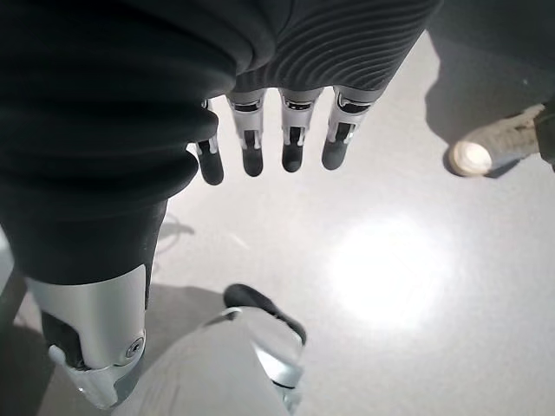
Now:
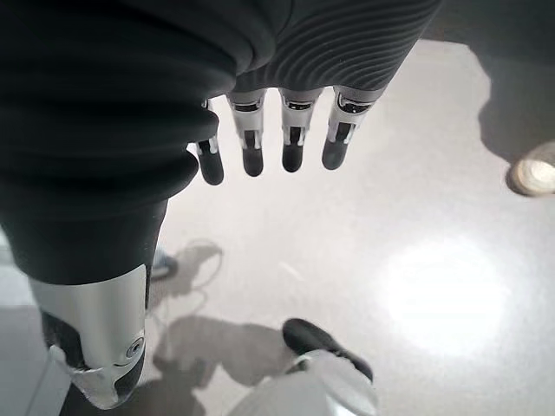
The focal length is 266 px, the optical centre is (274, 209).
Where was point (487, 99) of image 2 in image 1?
[435, 80]
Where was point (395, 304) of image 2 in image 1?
[334, 272]
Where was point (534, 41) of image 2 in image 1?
[484, 28]
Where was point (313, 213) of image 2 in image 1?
[263, 182]
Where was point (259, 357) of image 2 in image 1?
[200, 323]
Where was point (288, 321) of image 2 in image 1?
[231, 286]
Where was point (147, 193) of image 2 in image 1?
on the gripper
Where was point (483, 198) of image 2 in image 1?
[421, 176]
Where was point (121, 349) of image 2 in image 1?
on the gripper
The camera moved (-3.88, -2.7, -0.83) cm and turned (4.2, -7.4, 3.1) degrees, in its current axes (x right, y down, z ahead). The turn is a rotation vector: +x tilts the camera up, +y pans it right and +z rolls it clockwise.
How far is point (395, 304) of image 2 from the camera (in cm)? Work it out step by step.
Match in image 1: (334, 272)
Lens distortion: small
With the camera's turn undone = (334, 272) rotated by (-4.2, 7.4, -3.1) degrees = (377, 291)
Parallax in x = 377 - 395 = -18 px
Pixels from centre = 377 - 274 = 103 px
Depth = (focal length * move right - pixels from centre * move ahead) / parallax = (266 * (-3.88) - 103 * (-0.83)) / (-18) = (-1032.08 - (-85.49)) / (-18) = -946.59 / (-18) = 52.6 cm
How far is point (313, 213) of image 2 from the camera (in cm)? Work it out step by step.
Match in image 1: (263, 182)
Lens distortion: small
With the camera's turn undone = (263, 182) rotated by (-4.2, 7.4, -3.1) degrees = (296, 201)
Parallax in x = 296 - 313 = -17 px
Pixels from centre = 296 - 274 = 22 px
Depth = (focal length * move right - pixels from centre * move ahead) / parallax = (266 * (-3.88) - 22 * (-0.83)) / (-17) = (-1032.08 - (-18.26)) / (-17) = -1013.82 / (-17) = 59.6 cm
